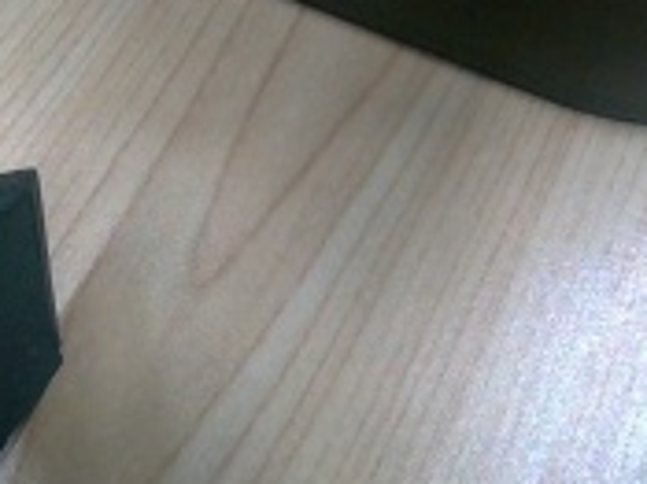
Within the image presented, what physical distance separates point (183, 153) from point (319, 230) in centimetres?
2.1

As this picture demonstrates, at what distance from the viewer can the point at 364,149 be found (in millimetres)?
106

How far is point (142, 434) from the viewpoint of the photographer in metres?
0.094

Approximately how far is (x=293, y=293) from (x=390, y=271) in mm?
12

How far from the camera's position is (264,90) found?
0.359 feet

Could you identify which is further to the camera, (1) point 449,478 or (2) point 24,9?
(2) point 24,9

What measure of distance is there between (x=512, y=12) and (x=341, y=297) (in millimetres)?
40

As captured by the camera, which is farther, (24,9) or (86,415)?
(24,9)

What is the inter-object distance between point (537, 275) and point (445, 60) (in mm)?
32

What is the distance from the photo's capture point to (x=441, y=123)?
107 millimetres

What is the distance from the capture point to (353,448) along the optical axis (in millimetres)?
93

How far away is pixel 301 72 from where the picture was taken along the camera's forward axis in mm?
110

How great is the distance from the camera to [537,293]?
0.098 meters

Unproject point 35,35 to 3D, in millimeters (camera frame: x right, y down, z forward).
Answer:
(-41, -30, 114)

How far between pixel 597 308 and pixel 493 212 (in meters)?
0.017

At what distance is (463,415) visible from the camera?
0.093m

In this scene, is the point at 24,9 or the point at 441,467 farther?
the point at 24,9

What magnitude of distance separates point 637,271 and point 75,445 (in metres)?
0.070

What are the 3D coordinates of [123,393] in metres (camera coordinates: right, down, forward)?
(-0.023, 0.017, 0.096)

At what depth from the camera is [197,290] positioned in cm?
10.0

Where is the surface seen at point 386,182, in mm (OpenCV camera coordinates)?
(8, -8, 104)
